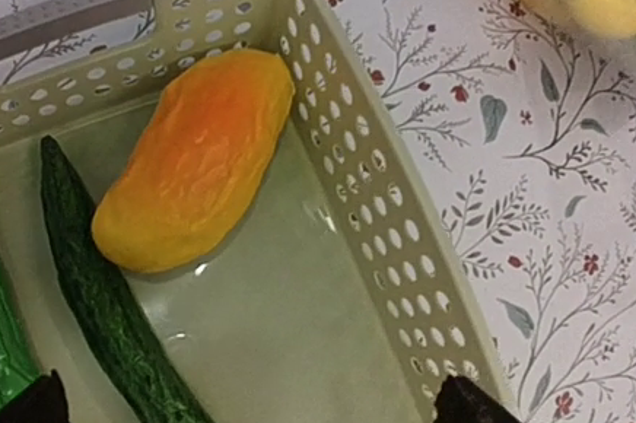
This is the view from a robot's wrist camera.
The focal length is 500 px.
Suppose someone pokes the grey handle at [59, 21] so it slides right in the picture; does it go toward the centre or away from the centre of the frame?
Toward the centre
Could a small rightward step, from the camera's view, help line the gripper up with the grey handle at [59, 21]?
No
